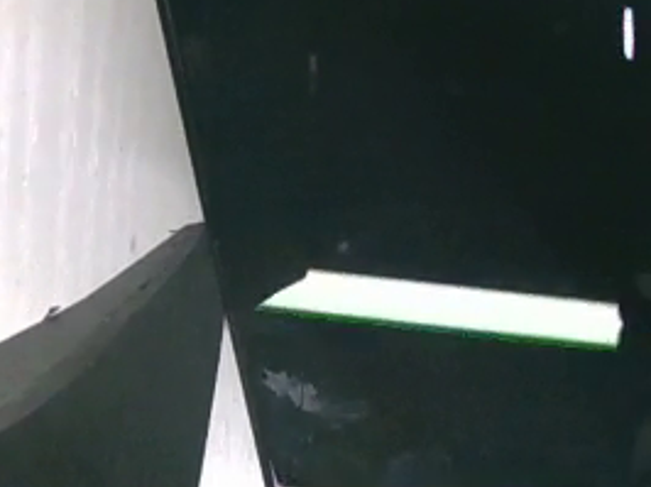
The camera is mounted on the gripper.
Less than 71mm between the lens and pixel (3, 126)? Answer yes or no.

No

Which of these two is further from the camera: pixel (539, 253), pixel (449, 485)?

pixel (449, 485)

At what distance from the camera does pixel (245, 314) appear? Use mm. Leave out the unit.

151

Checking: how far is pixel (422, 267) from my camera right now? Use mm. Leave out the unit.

141

